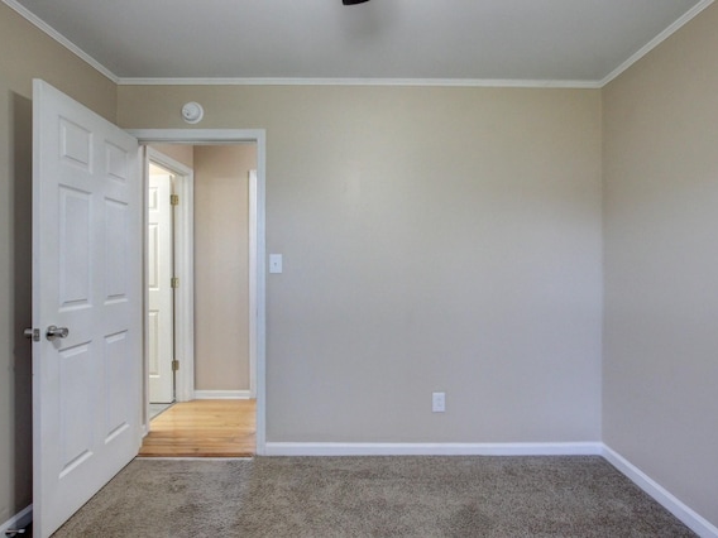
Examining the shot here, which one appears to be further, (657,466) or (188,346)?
(188,346)

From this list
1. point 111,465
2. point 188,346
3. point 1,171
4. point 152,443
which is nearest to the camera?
point 1,171

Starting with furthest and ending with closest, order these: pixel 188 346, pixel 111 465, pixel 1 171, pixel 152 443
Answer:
pixel 188 346 → pixel 152 443 → pixel 111 465 → pixel 1 171

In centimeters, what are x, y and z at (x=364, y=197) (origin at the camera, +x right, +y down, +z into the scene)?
(4, -46, 241)

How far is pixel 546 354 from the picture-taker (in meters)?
2.38

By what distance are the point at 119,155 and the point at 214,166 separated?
1.28m

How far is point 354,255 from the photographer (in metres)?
2.41

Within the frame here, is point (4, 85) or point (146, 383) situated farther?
point (146, 383)

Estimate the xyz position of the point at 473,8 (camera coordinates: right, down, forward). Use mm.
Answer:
(522, -1188, 1697)

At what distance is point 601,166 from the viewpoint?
7.79 feet

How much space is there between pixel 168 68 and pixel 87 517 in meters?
2.46

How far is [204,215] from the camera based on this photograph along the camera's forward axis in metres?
3.50

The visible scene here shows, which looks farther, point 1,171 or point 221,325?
point 221,325

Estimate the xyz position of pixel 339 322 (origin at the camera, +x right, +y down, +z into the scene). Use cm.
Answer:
(-12, 34, 241)

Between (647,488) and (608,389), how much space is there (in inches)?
21.3

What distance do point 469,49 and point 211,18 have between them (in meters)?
1.32

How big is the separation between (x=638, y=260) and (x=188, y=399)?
3628 millimetres

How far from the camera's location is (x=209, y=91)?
2429 mm

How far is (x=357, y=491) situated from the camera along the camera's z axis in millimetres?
2031

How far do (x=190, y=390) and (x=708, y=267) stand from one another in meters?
3.77

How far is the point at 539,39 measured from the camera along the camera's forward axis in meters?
1.93

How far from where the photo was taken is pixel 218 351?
11.5 feet

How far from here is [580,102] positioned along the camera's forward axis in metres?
2.38
